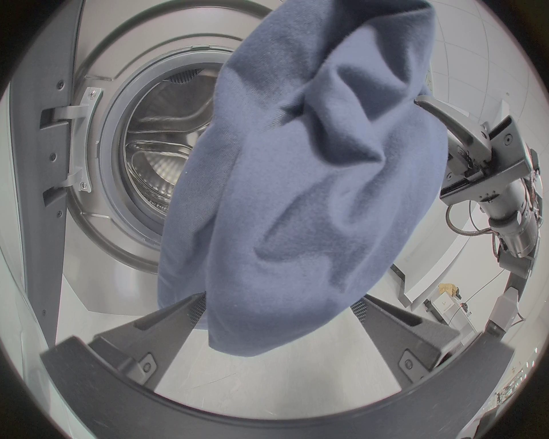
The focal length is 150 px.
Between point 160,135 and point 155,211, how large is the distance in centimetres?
26.0

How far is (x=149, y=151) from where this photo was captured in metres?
0.338

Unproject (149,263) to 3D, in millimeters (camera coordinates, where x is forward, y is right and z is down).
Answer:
(222, -237, 84)

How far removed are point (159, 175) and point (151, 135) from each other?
0.409 feet

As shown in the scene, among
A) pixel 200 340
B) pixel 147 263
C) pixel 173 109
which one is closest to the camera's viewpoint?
pixel 147 263

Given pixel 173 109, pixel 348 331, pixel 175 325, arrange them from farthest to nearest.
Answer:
pixel 348 331, pixel 173 109, pixel 175 325

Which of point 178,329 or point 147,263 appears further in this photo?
point 147,263

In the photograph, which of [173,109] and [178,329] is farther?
[173,109]

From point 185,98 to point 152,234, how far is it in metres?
0.372

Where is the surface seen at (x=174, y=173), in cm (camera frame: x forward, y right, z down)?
(40.9, -31.8, -14.6)

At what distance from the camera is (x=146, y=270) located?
0.221 meters

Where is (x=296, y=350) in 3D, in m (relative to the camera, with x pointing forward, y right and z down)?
(0.450, 0.086, 0.508)

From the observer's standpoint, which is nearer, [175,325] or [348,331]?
[175,325]

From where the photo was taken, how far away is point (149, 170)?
35.7cm

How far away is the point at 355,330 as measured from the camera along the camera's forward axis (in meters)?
0.647

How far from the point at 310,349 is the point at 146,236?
67.8 centimetres

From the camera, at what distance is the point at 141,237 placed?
7.46 inches

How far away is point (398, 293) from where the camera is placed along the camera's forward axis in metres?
1.370

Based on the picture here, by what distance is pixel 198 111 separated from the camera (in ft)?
1.095

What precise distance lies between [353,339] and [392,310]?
87.4 cm

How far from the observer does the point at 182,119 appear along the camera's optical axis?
326 mm

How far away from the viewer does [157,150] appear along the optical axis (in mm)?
348

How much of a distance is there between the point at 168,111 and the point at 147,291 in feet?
1.528
